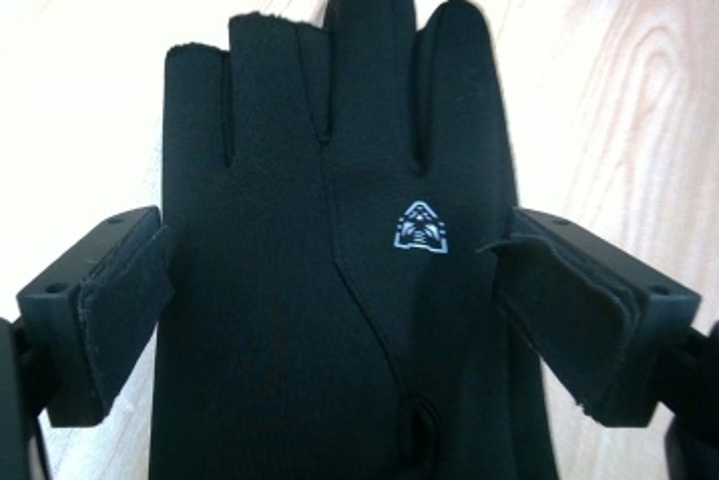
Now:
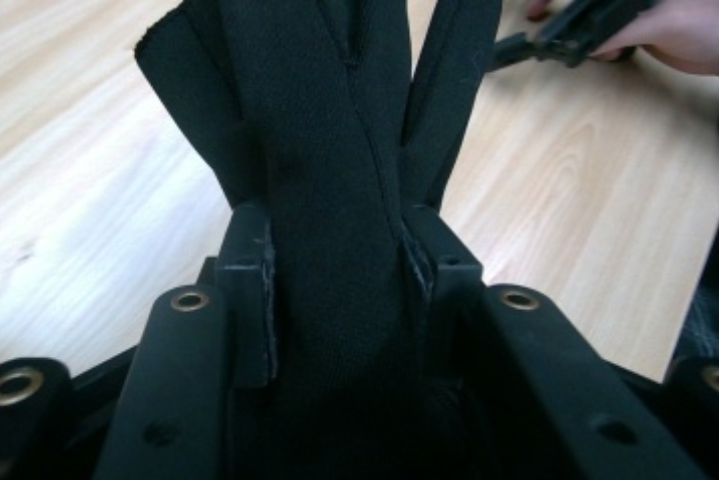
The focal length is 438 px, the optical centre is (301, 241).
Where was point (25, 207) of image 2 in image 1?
out of view
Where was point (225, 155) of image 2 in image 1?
moved
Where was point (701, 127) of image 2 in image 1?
out of view
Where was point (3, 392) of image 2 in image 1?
on the gripper
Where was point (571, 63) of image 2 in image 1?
out of view
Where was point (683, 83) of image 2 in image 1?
out of view
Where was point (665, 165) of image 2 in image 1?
out of view
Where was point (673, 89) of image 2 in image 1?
out of view
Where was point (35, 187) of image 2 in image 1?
out of view
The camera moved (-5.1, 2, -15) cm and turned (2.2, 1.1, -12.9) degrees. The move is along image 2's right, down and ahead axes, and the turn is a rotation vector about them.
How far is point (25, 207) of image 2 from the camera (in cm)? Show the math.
Match in image 1: out of view, so can't triangulate
Estimated depth: about 25.4 cm
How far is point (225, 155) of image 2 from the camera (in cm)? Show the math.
Match in image 1: it moved, so can't triangulate
Estimated depth: about 11.2 cm
